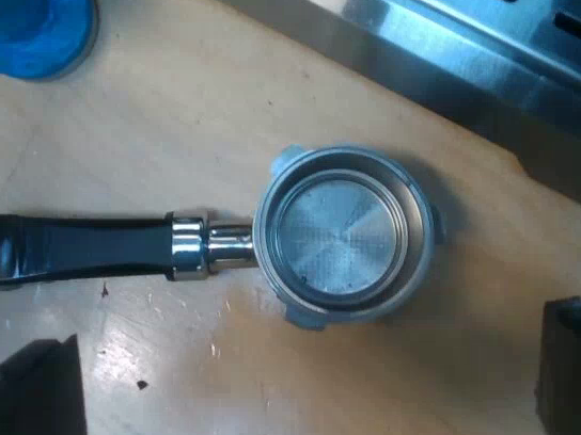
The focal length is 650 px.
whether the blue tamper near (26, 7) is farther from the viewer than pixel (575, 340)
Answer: Yep
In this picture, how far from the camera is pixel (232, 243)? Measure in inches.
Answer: 9.2 inches
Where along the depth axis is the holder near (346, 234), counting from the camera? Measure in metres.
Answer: 0.231 metres
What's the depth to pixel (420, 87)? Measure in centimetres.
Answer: 22.2 centimetres
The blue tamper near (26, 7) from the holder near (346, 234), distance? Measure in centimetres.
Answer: 13.9 centimetres
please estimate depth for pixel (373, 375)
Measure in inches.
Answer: 9.8 inches
